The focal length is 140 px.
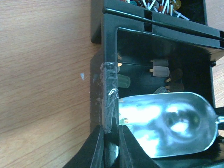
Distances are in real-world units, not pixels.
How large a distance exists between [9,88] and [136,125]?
12.6 cm

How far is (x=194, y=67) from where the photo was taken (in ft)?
0.657

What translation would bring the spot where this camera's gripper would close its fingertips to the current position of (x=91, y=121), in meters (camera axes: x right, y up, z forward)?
(-0.019, -0.002, 0.041)

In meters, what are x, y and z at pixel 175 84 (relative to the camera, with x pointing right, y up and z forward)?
(0.100, 0.001, 0.209)

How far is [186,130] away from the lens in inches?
5.45

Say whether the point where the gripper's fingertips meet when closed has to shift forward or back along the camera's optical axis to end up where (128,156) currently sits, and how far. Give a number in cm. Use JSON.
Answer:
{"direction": "back", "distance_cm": 4.0}

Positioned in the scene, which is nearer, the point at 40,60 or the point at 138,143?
the point at 138,143

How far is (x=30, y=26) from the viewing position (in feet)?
0.469

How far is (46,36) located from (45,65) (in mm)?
32

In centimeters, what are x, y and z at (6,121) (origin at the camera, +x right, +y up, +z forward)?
(-9.7, -3.5, 12.7)

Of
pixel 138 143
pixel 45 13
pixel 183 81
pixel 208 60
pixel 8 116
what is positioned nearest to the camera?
pixel 138 143

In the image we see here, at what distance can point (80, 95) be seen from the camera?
0.507 ft

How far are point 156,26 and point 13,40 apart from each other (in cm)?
13.7

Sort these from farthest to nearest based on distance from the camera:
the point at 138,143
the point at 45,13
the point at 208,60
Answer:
the point at 208,60 → the point at 45,13 → the point at 138,143

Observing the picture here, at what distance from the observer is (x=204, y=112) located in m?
0.139

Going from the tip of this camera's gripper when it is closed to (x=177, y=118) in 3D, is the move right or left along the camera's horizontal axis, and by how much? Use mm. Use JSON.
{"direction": "right", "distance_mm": 67}

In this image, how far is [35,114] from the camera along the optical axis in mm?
136

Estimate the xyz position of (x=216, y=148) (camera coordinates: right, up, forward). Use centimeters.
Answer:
(11.5, -7.0, 14.7)

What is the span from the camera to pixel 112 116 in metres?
0.090

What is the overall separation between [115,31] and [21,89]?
10.7 centimetres

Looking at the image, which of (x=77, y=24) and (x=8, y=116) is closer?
(x=8, y=116)

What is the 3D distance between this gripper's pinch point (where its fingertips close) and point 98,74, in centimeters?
4.4

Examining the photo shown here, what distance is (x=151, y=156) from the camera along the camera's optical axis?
125mm

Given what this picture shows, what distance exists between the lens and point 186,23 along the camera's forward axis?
126mm

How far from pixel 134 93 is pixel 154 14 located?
0.323ft

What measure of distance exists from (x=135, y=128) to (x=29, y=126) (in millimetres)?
103

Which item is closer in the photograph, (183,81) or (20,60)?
(20,60)
